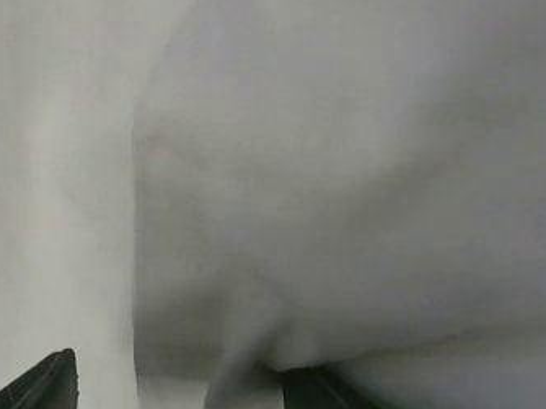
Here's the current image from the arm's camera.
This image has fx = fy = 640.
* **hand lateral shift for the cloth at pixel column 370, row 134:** right by 34 millimetres
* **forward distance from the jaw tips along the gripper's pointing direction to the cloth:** 13 millimetres
